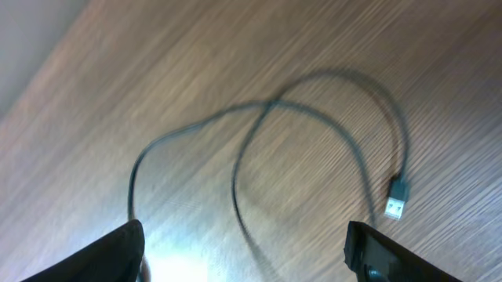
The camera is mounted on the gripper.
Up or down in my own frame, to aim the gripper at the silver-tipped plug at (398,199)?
down

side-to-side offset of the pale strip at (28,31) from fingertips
265 millimetres to the left

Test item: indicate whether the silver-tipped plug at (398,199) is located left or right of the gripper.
right

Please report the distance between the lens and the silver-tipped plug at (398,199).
210 millimetres

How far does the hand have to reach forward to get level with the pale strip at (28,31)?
254 millimetres

